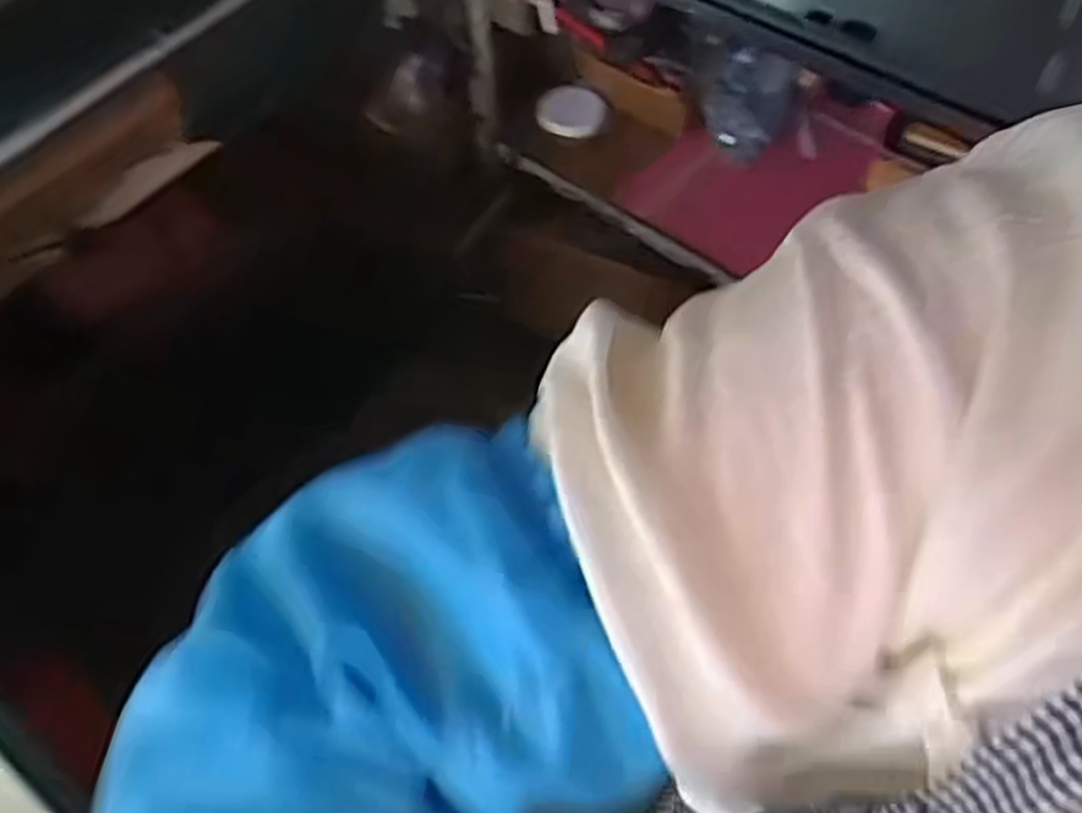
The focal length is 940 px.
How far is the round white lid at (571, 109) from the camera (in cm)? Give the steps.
Endpoints: (534, 112), (607, 112)
Actual span ≈ 11.8 cm
Span in the image = 607 − 534 = 73 px
Distance = focal length × actual span / span in the image = 940 × 11.8 / 73 = 151.9 cm
